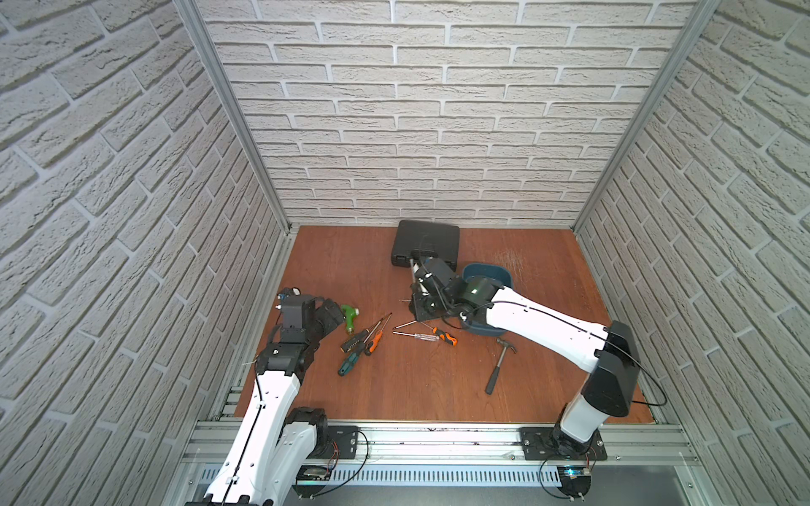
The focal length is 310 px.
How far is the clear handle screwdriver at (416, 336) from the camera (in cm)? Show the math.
Edges: (393, 332), (439, 339)
Real span ≈ 14.3 cm
Apparent span = √((439 - 393)² + (339 - 332)²) = 47 px
Distance from the camera = focal length · real span / apparent span = 310 · 14.3 / 47 = 94.3 cm
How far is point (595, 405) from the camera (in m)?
0.490
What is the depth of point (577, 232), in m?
1.257
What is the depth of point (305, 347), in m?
0.574
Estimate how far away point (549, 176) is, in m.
1.092
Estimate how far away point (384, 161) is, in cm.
104.7
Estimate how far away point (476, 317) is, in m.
0.564
